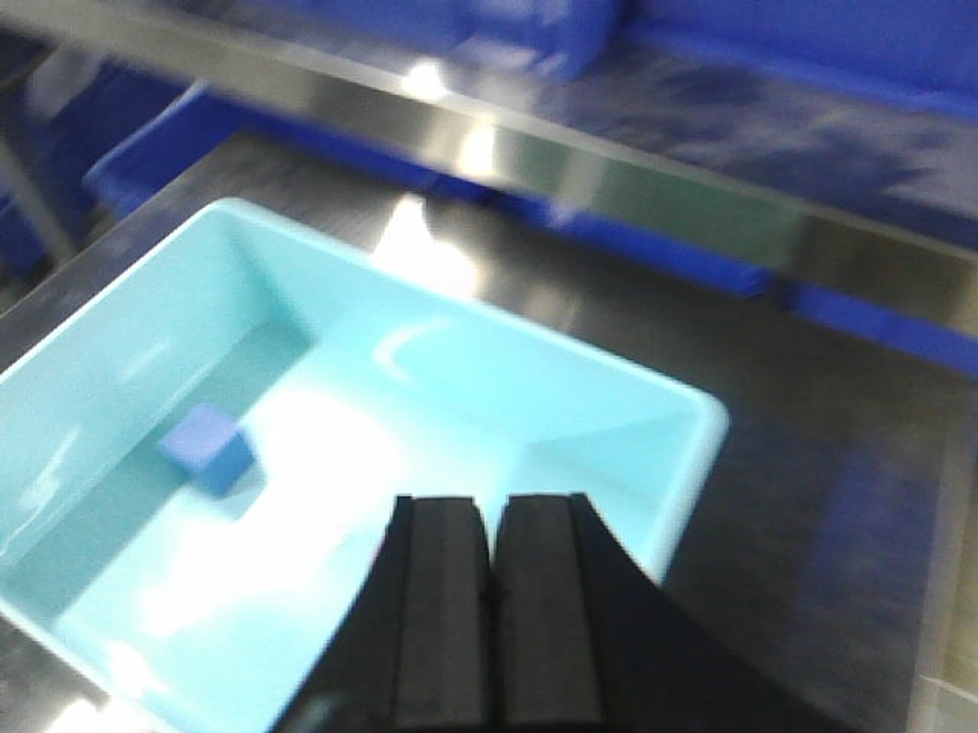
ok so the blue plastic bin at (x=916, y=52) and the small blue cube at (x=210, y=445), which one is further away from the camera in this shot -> blue plastic bin
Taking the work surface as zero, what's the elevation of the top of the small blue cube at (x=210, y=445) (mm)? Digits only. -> 41
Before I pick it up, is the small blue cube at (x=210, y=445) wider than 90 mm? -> No
